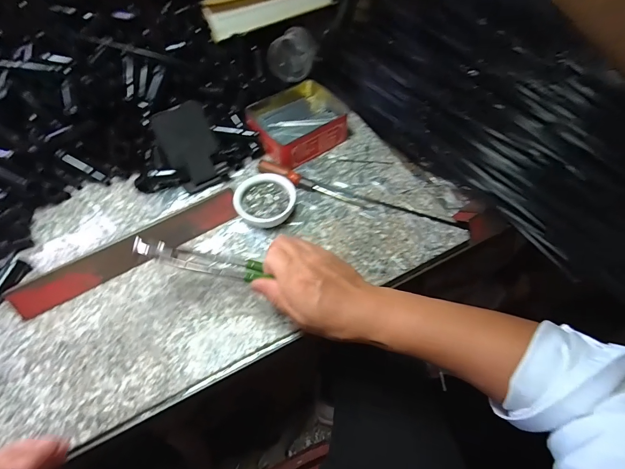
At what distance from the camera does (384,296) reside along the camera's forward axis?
0.985 ft

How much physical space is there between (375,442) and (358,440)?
23 mm

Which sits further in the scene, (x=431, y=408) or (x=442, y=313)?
(x=431, y=408)

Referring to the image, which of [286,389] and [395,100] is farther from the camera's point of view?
[286,389]

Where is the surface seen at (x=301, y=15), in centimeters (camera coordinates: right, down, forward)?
(-1.8, -37.3, 58.1)

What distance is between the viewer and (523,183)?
1.392ft

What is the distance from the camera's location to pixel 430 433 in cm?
43.4

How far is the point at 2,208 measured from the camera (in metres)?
0.40

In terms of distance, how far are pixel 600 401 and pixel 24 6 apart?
0.75m

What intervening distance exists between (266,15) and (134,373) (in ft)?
1.83

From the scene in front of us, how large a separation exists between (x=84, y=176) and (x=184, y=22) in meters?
0.27

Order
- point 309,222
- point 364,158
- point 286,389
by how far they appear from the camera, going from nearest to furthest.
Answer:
point 309,222 < point 364,158 < point 286,389

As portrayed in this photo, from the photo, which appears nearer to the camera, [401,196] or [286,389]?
[401,196]

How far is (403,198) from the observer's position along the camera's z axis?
1.483ft

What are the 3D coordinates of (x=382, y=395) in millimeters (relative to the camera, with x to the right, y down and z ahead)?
(99, 228, 480)

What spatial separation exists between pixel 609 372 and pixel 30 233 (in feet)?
1.92

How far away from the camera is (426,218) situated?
0.43 metres

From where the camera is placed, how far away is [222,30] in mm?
549

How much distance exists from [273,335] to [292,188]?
0.18 metres

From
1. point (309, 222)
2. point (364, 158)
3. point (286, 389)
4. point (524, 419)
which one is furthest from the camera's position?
point (286, 389)

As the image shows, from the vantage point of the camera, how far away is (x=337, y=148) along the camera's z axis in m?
0.51

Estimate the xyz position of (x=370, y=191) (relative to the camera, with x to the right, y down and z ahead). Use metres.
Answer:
(0.078, -0.058, 0.460)

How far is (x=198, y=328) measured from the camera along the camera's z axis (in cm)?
35.7
